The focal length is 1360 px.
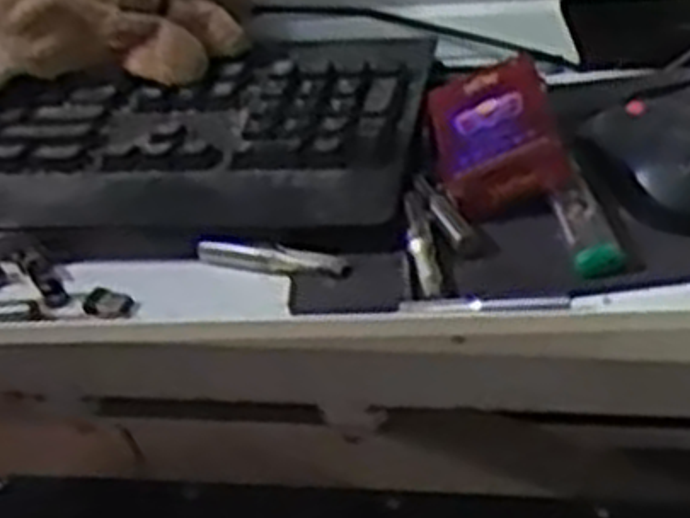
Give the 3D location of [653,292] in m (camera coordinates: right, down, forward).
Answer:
(0.136, 0.014, 0.592)

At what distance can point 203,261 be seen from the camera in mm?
684

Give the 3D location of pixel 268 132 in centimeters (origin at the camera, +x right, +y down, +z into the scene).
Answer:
(-3.8, -6.4, 70.2)

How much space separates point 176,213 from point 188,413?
0.652 meters

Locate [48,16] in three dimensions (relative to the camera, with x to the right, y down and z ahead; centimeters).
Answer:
(-16.0, -13.1, 76.7)

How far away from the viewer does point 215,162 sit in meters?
0.698

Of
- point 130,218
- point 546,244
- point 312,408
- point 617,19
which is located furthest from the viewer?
point 312,408

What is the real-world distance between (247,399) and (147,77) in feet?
1.689

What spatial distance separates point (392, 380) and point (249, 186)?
18.91 inches

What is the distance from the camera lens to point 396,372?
1.113 m

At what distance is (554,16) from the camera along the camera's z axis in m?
0.758

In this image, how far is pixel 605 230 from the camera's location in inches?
24.01

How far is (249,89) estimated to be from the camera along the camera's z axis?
2.418 ft

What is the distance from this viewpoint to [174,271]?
2.272 feet

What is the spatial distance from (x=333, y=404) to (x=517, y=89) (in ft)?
1.922

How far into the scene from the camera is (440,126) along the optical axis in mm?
669

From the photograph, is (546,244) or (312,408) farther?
(312,408)

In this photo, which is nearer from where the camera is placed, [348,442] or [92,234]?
[92,234]

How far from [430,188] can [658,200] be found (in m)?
0.107

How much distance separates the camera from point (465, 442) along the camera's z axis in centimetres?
133.4

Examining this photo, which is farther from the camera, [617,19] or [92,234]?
[617,19]

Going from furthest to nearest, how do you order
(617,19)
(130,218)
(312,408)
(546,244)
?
(312,408), (617,19), (130,218), (546,244)

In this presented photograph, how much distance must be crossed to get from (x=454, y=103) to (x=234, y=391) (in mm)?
598
